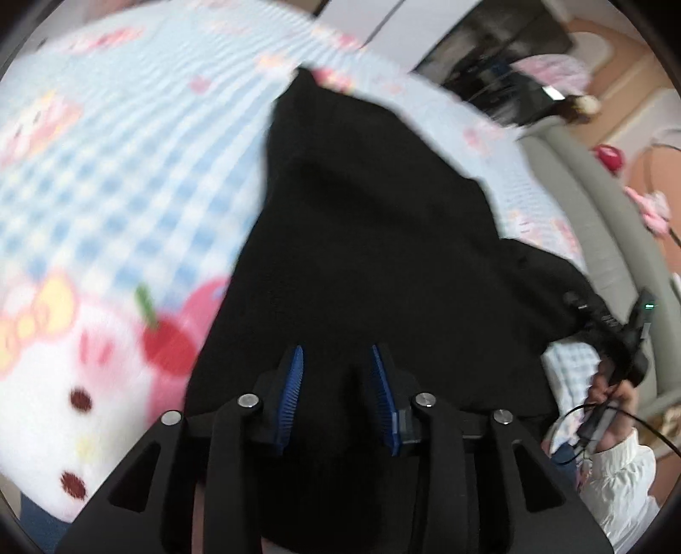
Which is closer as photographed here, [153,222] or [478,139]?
[153,222]

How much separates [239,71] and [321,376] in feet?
1.300

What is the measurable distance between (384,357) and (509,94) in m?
2.412

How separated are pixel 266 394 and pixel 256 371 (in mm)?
42

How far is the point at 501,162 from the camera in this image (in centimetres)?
73.4

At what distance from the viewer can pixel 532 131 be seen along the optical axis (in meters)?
1.022

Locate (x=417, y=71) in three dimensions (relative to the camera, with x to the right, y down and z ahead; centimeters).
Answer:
(59.8, -160.4, 140.4)

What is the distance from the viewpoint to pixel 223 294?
139mm

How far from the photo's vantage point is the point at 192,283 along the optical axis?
131mm

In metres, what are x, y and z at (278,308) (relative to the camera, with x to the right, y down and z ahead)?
(-0.032, 0.012, 0.140)

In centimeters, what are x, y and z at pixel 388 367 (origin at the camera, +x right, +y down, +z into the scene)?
(1.9, 3.0, 9.4)

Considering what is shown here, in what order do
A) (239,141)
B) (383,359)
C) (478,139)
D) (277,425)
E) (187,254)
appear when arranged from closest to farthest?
(277,425), (383,359), (187,254), (239,141), (478,139)

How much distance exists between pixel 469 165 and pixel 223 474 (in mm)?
740

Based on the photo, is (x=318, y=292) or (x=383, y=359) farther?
(x=318, y=292)

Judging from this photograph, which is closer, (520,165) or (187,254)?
(187,254)

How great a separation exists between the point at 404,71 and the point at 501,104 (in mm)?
1416

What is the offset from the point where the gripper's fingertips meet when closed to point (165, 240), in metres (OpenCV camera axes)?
(-0.102, -0.062, 0.000)

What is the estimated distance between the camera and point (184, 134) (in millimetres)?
169

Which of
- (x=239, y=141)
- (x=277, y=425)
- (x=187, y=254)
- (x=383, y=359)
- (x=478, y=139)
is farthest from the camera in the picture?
(x=478, y=139)

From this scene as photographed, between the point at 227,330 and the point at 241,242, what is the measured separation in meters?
0.060

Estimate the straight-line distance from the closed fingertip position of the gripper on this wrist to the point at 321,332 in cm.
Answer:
1.8

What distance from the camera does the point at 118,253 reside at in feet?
0.365

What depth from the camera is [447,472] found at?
0.046 m

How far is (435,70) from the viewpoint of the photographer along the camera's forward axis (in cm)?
136.8

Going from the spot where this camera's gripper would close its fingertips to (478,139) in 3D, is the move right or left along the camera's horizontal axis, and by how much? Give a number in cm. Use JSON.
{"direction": "right", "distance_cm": 49.9}

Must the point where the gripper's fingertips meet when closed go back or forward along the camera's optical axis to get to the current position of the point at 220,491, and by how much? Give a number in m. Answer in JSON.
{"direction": "back", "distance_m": 0.091}

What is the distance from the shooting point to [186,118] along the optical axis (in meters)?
0.177
